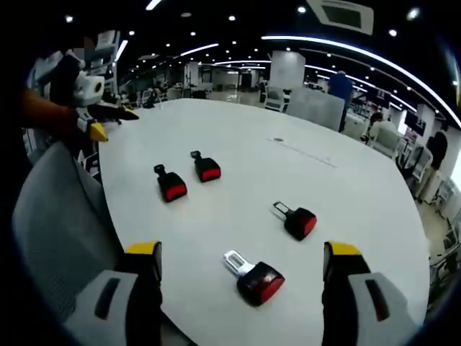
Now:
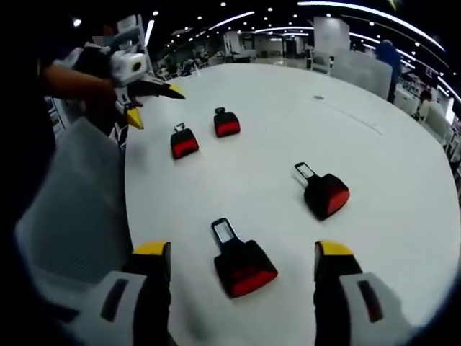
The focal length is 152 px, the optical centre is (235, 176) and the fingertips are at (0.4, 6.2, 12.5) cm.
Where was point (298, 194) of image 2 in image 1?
[279, 225]
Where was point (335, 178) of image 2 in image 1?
[305, 210]
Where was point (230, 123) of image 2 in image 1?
[213, 169]
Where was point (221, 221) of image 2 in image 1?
[231, 253]
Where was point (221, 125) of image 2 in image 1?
[204, 172]
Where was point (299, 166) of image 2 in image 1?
[276, 204]
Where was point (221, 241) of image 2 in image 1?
[236, 267]
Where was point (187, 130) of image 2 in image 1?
[173, 174]
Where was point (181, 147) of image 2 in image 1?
[172, 191]
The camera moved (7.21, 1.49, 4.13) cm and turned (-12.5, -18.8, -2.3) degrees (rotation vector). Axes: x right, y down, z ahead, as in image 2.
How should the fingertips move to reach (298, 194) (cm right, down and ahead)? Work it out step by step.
Match in image 1: (279, 225)
Lens distortion: small
With the camera's turn undone = (279, 225) rotated by (12.5, 18.8, 2.3) degrees = (335, 198)
Disparity in x = 335 - 298 = 37 px
Pixels from centre = 335 - 235 = 100 px
Depth = (focal length × move right - pixels from centre × move ahead) / disparity = (152 × 7.21 - 100 × 4.13) / 37 = (1095.92 - 413) / 37 = 682.92 / 37 = 18.5 cm
Right of the camera ≈ 8.2 cm
Down from the camera ≈ 2.3 cm
Offset = (right, down, depth) - fingertips = (8.2, 2.3, 18.5) - (0.4, 6.2, 12.5) = (7.8, -3.9, 6.0) cm
Is that point where the fingertips would close? no
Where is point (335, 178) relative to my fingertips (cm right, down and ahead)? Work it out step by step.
Match in image 1: (305, 210)
Lens distortion: too large to triangulate
Depth ≈ 16.3 cm
Right of the camera ≈ 12.6 cm
Down from the camera ≈ 0.3 cm
Offset = (right, down, depth) - fingertips = (12.6, 0.3, 16.3) - (0.4, 6.2, 12.5) = (12.2, -5.9, 3.8) cm
Is that point where the fingertips would close? no
